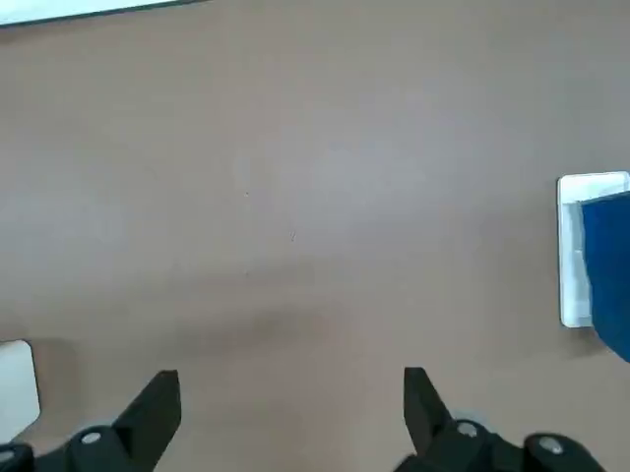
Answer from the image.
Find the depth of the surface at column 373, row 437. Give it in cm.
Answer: 61.3 centimeters
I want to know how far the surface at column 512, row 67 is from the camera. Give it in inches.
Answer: 22.7 inches
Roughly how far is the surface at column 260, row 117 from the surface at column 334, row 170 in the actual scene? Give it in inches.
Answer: 5.5 inches
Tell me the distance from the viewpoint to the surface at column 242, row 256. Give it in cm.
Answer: 60.0 centimeters
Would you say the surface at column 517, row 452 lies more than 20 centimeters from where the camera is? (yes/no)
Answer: No
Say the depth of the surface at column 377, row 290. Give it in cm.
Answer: 60.0 centimeters
